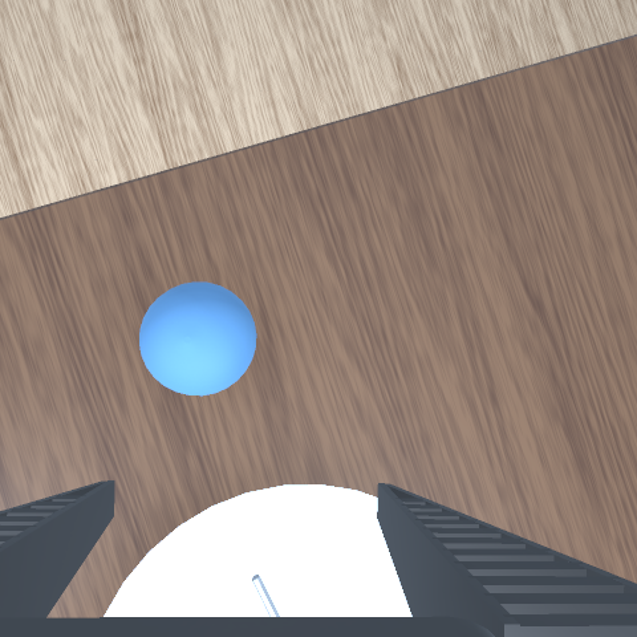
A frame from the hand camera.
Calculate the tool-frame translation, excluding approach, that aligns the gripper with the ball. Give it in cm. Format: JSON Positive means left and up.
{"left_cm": 1.6, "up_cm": 5.0}
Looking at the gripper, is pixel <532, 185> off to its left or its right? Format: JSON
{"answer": "right"}
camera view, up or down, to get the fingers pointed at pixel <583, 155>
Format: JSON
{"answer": "up"}
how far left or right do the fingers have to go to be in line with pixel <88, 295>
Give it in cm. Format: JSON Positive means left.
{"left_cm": 7.2}
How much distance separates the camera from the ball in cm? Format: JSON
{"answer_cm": 12.7}
